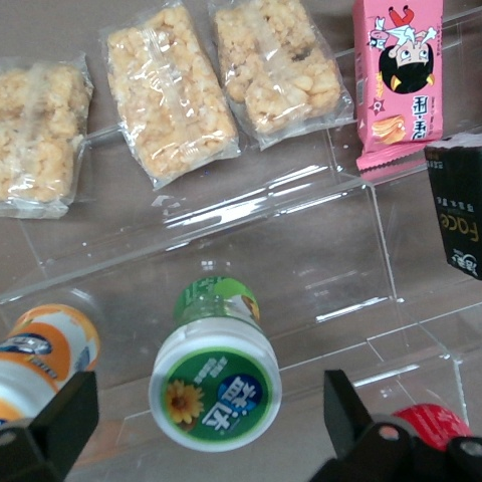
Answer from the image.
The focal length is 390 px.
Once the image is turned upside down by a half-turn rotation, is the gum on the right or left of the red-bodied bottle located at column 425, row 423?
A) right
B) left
A
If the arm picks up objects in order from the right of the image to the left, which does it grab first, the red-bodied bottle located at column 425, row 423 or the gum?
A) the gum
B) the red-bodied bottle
B
